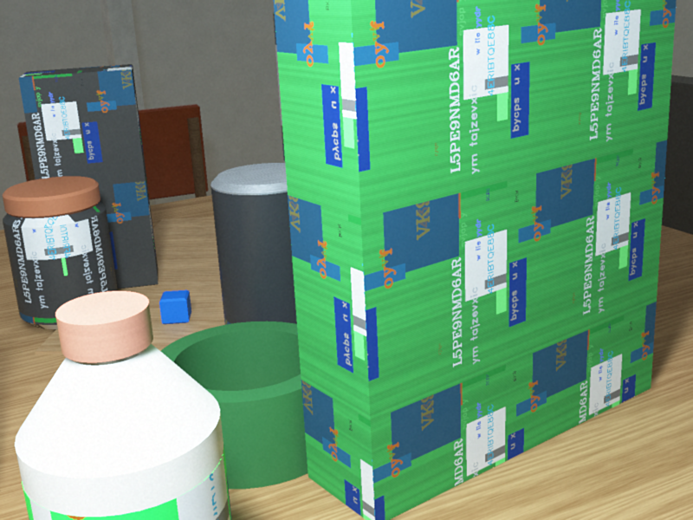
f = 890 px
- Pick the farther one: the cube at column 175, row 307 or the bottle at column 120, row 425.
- the cube
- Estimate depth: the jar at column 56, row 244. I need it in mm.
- 621 mm
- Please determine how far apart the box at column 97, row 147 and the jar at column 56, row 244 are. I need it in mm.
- 99 mm
